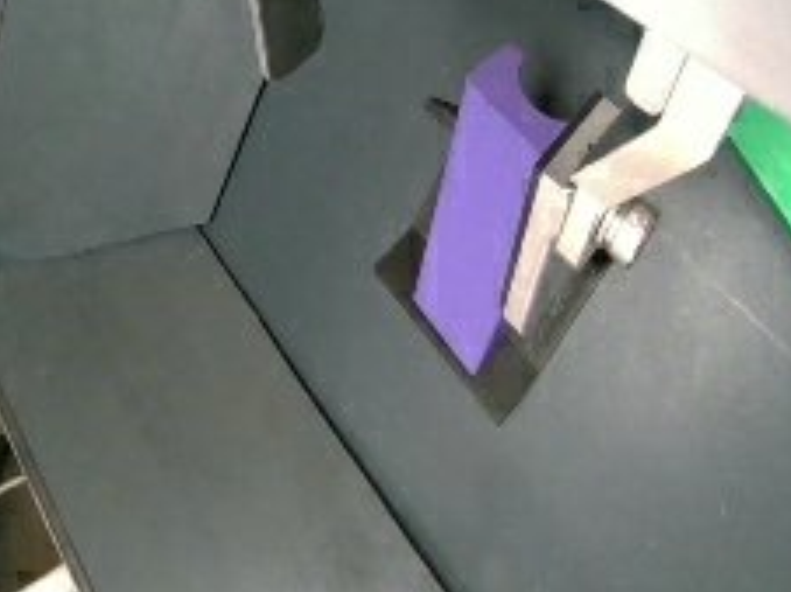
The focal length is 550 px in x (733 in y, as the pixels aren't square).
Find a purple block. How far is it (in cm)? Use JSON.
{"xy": [502, 138], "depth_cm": 25.5}
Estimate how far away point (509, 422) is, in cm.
38.6
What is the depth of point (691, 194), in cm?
31.8
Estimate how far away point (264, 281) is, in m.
0.498
